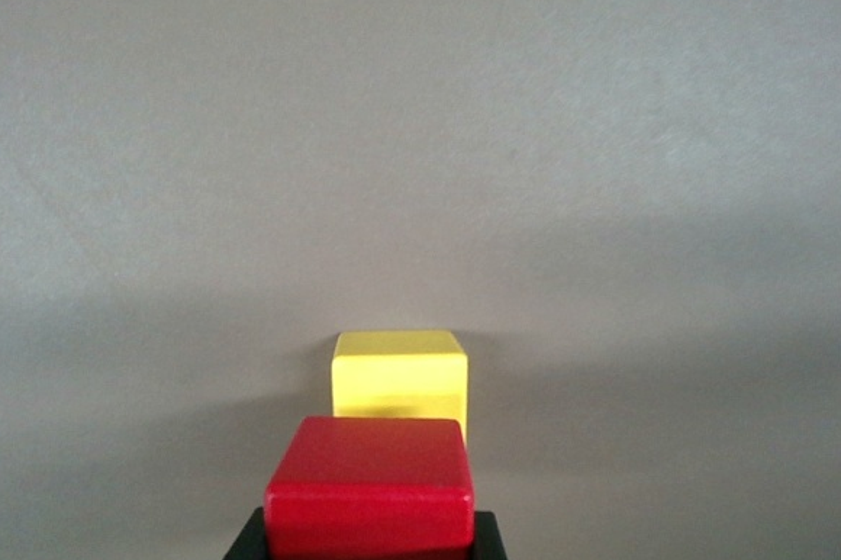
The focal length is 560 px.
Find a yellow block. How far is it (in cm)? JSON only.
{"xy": [386, 373], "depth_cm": 20.4}
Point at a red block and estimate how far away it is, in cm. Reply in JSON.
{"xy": [370, 507], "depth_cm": 13.3}
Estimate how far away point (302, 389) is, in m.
0.258
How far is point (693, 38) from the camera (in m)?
0.231
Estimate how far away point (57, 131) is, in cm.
23.0
